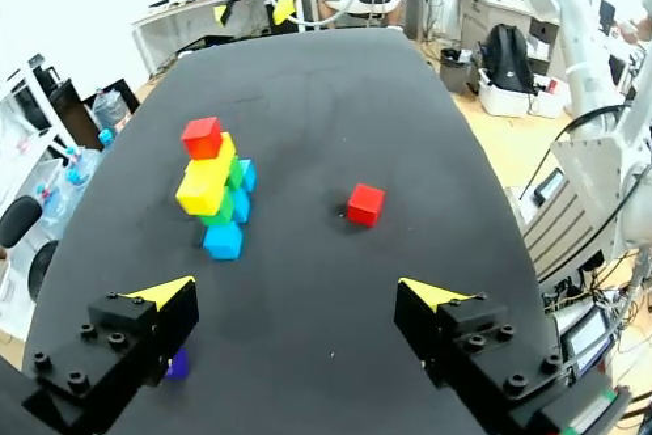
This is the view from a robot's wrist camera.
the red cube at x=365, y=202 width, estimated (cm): 3
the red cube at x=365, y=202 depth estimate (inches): 11
